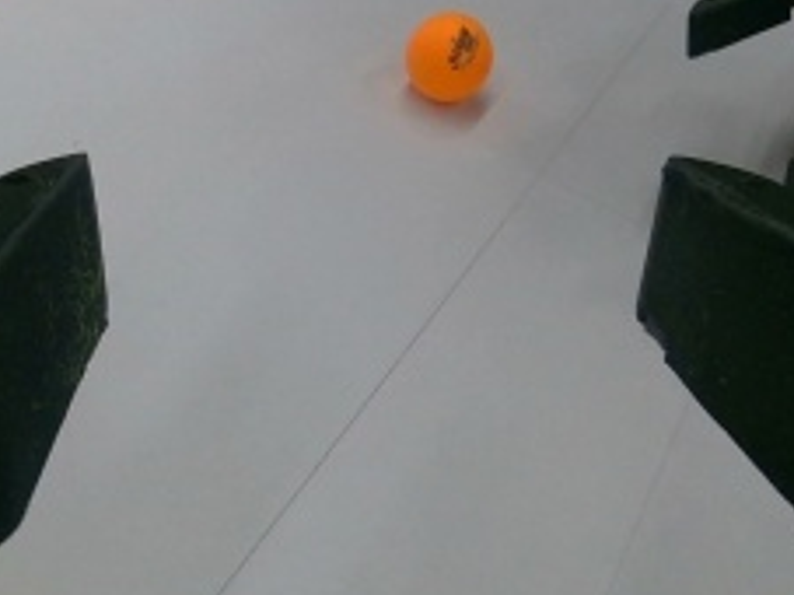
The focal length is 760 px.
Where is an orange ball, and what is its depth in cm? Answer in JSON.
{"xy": [452, 50], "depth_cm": 33.6}
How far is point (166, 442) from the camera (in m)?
0.240
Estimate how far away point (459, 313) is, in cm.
28.5
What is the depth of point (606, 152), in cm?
35.6
